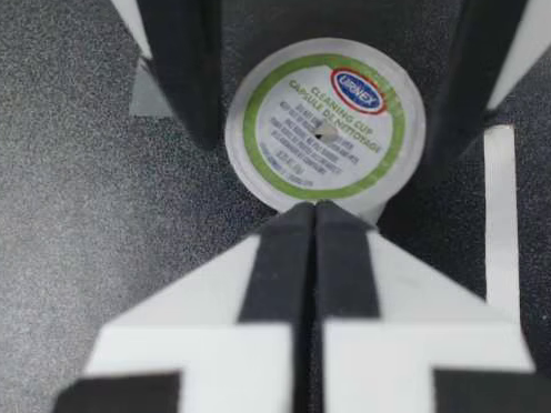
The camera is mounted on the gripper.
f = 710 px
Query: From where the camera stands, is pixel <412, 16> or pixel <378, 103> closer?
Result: pixel <378, 103>
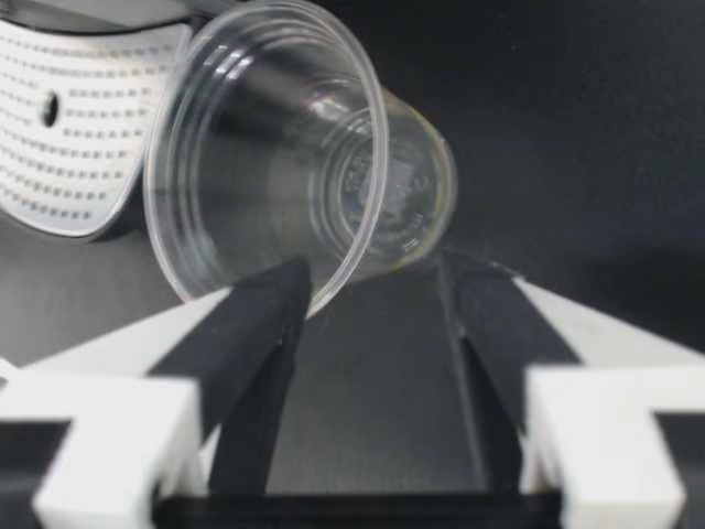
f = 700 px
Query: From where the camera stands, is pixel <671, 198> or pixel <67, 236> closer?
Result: pixel <671, 198>
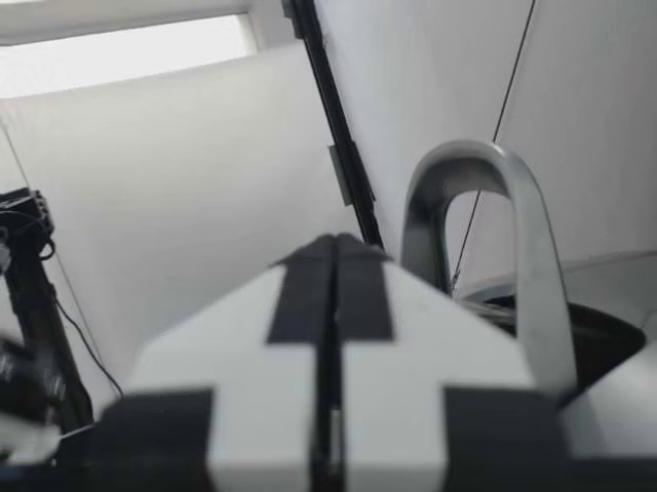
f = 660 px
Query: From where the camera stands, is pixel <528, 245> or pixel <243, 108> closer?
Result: pixel <528, 245>
